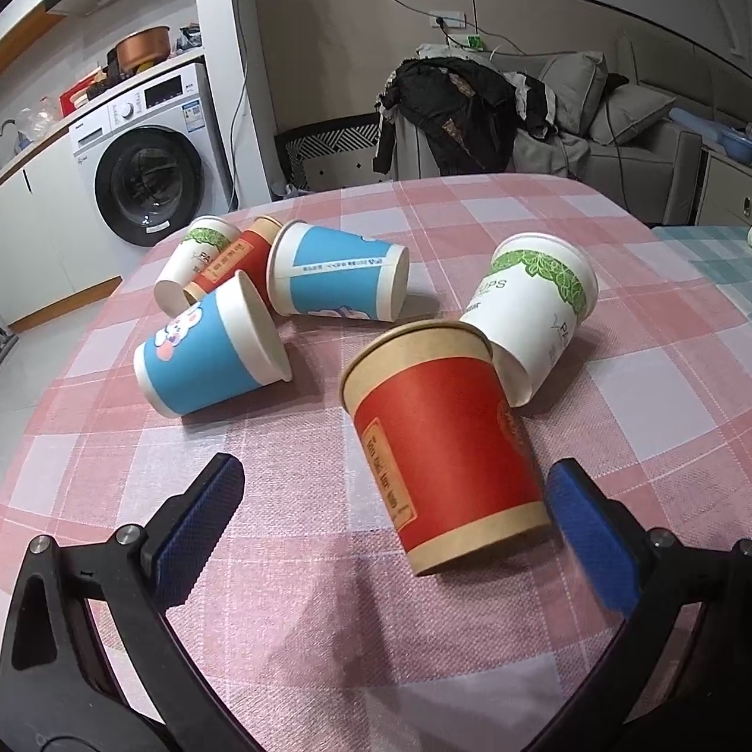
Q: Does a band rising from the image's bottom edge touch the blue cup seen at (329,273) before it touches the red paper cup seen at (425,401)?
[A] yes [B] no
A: [B] no
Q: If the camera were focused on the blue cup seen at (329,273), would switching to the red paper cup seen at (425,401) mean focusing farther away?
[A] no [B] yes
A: [A] no
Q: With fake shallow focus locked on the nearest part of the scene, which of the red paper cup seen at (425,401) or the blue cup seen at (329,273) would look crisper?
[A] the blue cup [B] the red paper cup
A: [B] the red paper cup
